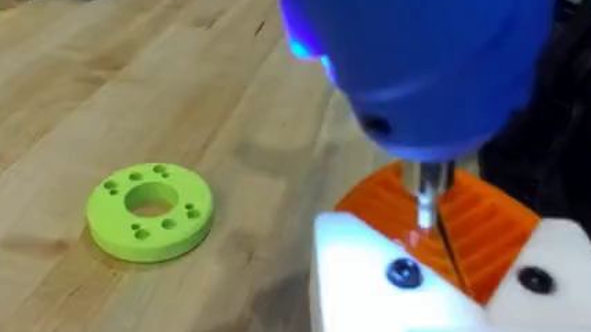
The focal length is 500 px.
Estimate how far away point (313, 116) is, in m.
0.51
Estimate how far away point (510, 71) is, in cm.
8.7
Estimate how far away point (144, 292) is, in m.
0.32
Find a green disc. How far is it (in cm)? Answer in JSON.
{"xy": [143, 238], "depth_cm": 34.3}
